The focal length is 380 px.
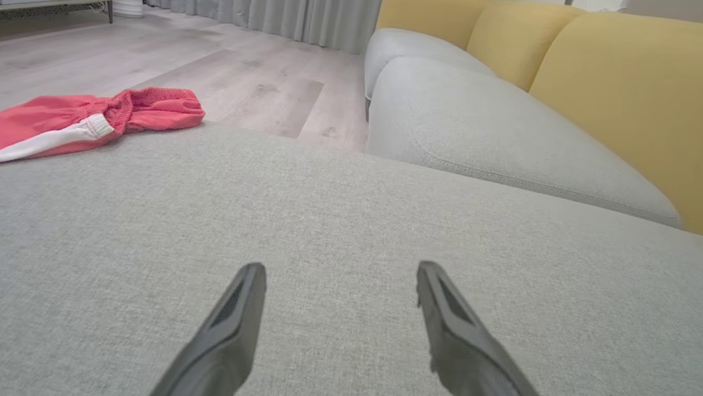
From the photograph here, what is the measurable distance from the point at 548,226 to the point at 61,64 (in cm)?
203.5

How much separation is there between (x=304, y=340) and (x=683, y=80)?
3.505 feet

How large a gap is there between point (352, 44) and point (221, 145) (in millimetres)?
3467

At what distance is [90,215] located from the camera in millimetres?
261

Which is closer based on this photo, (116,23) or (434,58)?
(434,58)

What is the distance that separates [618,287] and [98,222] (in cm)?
40.7

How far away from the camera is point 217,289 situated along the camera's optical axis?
0.731 feet

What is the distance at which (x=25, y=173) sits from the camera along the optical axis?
29.7cm

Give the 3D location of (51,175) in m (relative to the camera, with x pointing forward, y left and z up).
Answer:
(0.299, 0.243, 0.019)

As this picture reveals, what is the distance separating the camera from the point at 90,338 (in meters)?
0.181

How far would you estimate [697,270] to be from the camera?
385mm

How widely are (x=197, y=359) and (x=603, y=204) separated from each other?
78.0cm

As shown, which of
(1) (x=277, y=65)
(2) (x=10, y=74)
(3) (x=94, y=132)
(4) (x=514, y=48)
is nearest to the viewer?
(3) (x=94, y=132)

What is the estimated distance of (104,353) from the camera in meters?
0.176

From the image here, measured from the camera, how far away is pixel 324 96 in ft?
6.972

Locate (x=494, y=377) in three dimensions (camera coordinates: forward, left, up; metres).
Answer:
(0.067, -0.026, -0.033)

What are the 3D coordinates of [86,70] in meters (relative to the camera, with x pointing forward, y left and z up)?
(1.648, 1.145, 0.551)

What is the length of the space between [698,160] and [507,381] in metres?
0.975

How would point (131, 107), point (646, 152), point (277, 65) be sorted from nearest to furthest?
point (131, 107), point (646, 152), point (277, 65)

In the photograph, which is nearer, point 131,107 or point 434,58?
point 131,107

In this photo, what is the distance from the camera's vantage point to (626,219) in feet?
1.580

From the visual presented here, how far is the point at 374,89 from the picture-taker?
68.53 inches

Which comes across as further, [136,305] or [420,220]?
[420,220]
